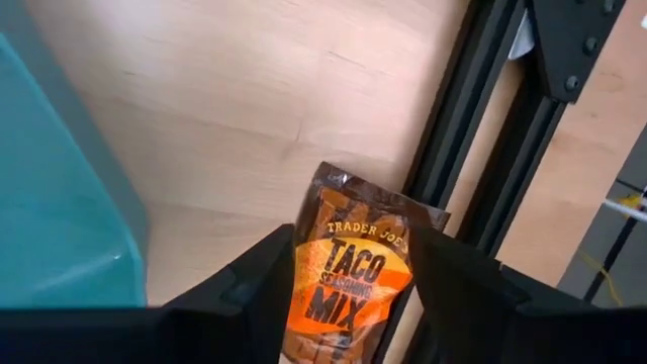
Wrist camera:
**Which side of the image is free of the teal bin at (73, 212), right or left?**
right

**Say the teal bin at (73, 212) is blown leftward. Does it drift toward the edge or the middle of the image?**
the edge

